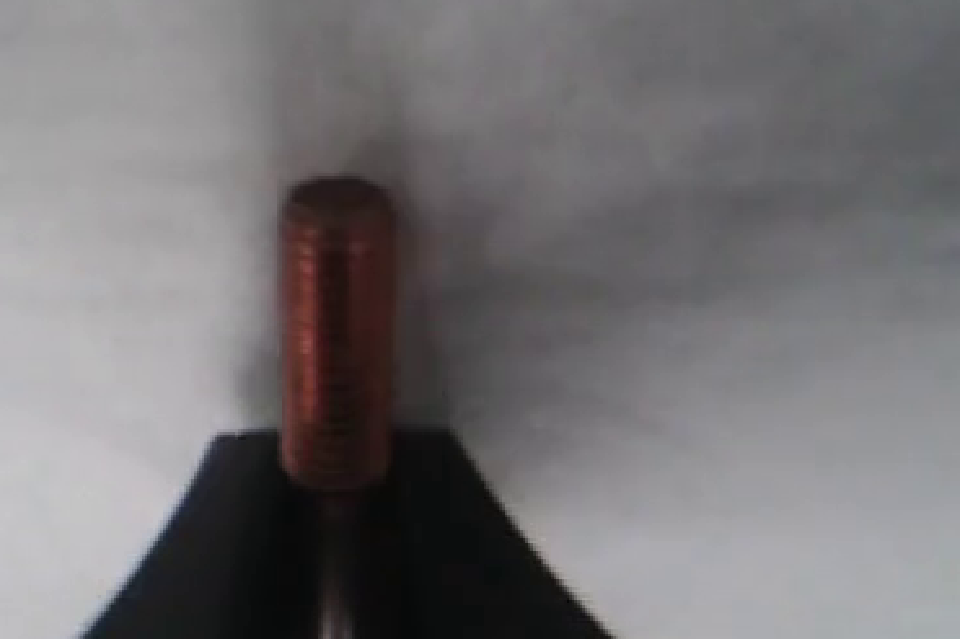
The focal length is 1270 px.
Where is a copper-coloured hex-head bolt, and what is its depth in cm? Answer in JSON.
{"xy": [337, 239], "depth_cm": 9.8}
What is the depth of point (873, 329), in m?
0.106
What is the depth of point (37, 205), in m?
0.117
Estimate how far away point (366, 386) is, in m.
0.104
